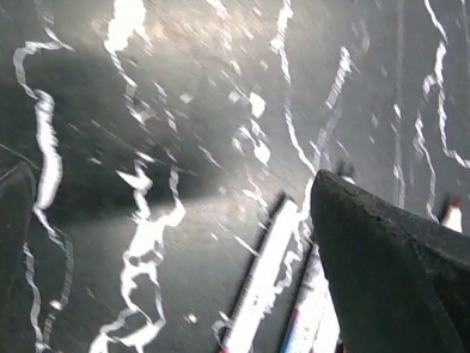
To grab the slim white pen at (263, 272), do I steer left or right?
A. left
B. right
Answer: B
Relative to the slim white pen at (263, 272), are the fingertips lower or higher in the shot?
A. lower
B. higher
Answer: B
